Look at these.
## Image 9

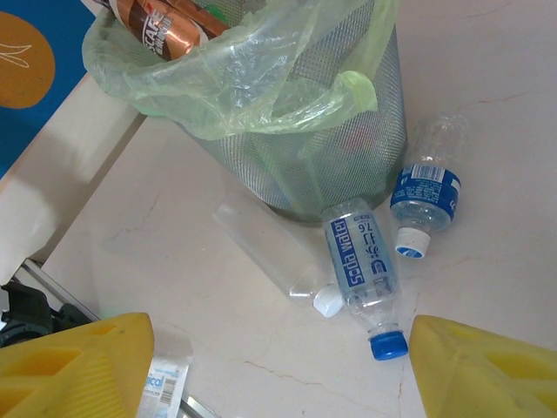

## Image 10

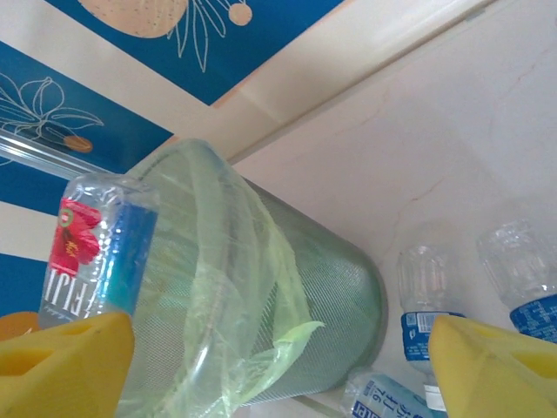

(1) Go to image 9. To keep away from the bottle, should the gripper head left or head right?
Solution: left
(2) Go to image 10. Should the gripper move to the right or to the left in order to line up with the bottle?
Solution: left
